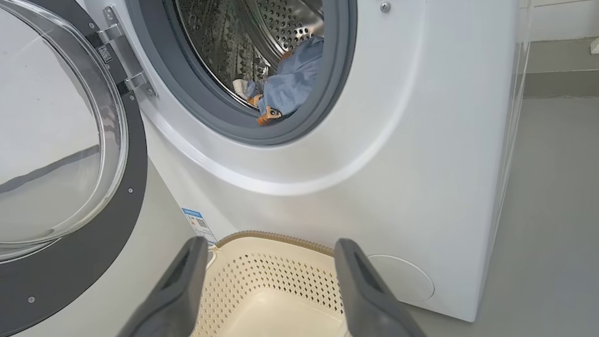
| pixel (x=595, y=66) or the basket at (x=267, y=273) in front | the basket at (x=267, y=273) |
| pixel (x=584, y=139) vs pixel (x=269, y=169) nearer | pixel (x=269, y=169) |
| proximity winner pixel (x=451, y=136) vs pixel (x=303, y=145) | pixel (x=451, y=136) |
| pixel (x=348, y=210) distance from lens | 43.2 cm |
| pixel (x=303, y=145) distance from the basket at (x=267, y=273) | 28.0 cm |
